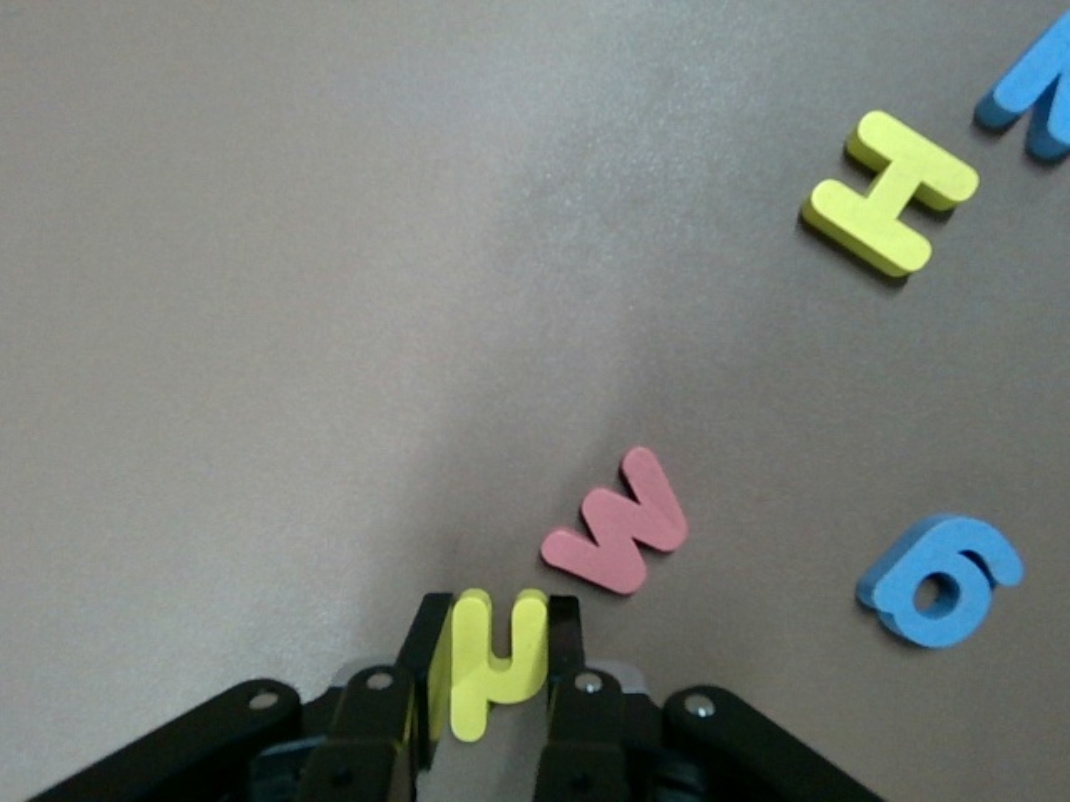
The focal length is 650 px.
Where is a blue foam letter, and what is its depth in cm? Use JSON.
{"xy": [963, 552], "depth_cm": 15.5}
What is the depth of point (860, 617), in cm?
15.9
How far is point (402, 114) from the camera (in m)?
0.17
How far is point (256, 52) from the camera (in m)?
0.17
